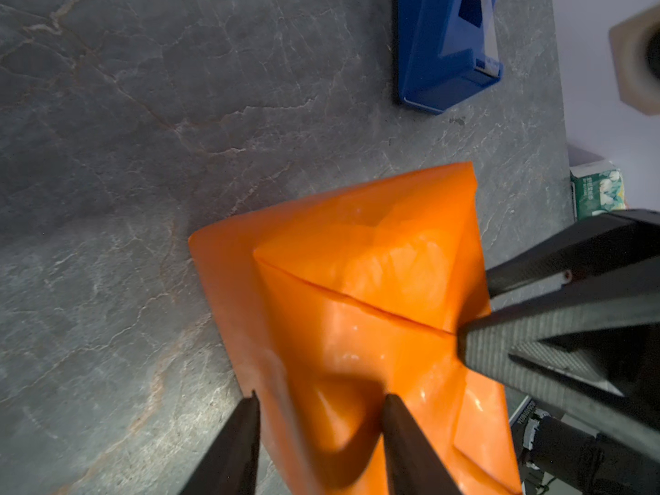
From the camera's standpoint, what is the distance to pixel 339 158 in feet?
0.795

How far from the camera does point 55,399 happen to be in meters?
0.149

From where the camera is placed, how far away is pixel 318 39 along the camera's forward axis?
0.226 metres

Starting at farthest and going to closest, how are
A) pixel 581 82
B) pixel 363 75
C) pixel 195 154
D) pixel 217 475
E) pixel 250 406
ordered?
pixel 581 82, pixel 363 75, pixel 195 154, pixel 250 406, pixel 217 475

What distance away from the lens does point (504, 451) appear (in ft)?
0.426

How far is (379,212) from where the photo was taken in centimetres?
9.7

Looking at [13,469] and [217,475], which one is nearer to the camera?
[217,475]

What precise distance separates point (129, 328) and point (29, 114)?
10.9cm

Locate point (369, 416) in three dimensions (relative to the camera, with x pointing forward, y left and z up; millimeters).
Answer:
(91, -11, -45)

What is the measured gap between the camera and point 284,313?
8.2cm

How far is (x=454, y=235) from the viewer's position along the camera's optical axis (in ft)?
0.357

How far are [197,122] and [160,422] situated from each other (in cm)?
16.6

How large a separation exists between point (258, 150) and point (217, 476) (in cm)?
17.7

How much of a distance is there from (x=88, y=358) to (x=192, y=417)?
0.068 m

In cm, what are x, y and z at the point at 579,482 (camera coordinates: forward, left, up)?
(37.8, -28.4, -25.1)

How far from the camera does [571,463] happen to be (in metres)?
0.387

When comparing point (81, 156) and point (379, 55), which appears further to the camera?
point (379, 55)

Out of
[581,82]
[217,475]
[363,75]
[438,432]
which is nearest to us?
[217,475]

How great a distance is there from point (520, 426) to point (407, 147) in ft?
1.231

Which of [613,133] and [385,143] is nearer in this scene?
[385,143]

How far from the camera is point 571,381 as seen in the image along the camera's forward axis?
0.112 m

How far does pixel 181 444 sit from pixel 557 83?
0.598 meters

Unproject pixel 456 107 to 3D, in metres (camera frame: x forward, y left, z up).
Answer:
(0.325, -0.130, 0.136)
